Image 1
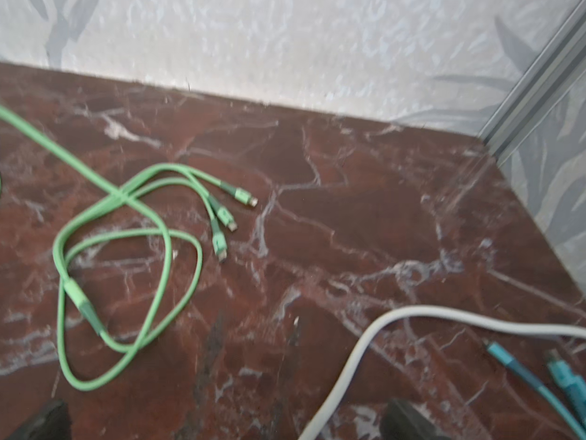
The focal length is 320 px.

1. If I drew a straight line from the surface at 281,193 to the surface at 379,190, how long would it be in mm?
105
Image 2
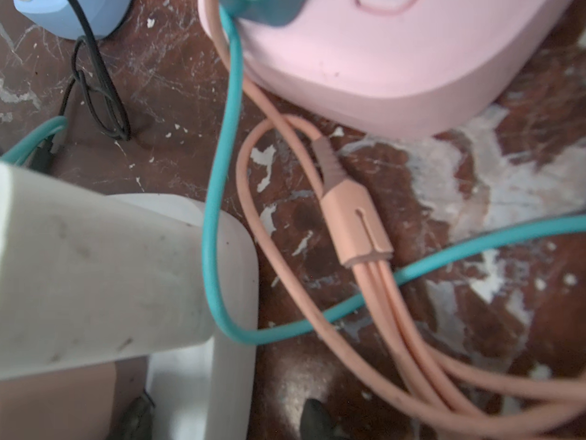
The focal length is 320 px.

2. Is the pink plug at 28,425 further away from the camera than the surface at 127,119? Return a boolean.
false
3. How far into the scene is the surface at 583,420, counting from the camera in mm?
84
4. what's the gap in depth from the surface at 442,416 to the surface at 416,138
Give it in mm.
31
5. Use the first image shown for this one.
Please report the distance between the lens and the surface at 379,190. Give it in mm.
352
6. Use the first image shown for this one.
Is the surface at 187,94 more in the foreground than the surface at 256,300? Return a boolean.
false
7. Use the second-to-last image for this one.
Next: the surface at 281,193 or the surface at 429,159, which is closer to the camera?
surface at 281,193
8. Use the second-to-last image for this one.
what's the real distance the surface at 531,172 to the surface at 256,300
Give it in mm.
410
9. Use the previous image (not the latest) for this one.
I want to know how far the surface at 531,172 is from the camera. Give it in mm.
472
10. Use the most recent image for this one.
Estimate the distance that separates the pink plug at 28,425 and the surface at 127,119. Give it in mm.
141
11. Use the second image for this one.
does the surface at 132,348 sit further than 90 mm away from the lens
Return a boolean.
false
